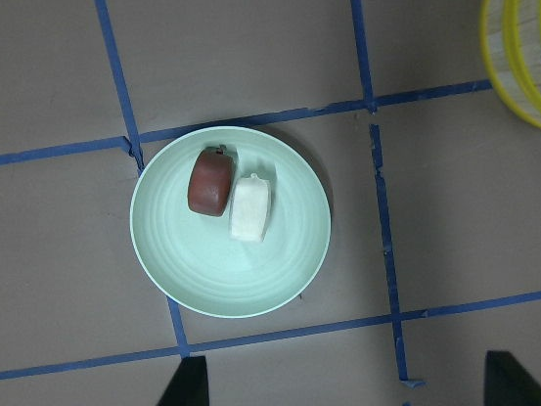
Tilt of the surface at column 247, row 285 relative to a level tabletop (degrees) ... 20°
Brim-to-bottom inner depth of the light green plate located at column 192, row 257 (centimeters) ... 2.5 centimetres
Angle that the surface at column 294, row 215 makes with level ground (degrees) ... 9°
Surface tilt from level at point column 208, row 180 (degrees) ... 13°
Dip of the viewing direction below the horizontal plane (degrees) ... 77°
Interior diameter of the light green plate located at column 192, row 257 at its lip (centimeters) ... 18.9 centimetres
